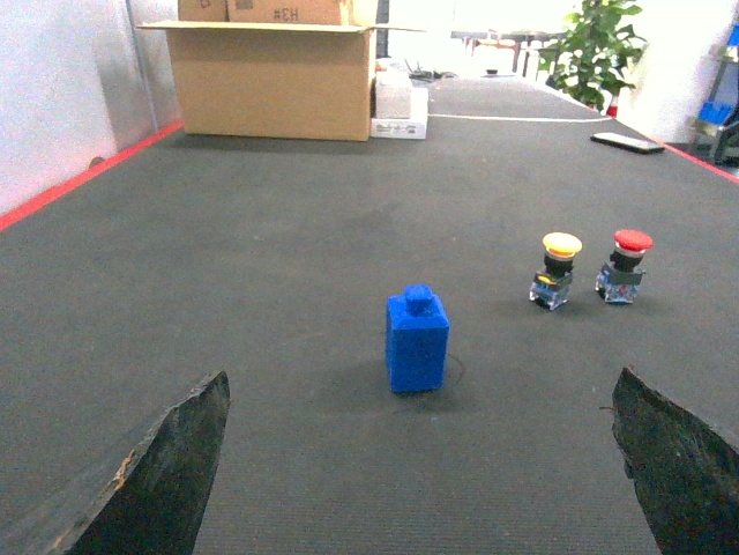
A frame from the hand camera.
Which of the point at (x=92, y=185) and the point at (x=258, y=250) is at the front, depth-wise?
The point at (x=258, y=250)
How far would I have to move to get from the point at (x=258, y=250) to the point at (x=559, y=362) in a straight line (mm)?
408mm
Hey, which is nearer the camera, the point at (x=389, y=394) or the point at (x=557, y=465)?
The point at (x=557, y=465)
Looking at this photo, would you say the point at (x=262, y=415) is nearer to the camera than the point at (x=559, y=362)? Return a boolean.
True
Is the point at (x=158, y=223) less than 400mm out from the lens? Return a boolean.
False
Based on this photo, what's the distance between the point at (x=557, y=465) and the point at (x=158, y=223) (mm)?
637mm
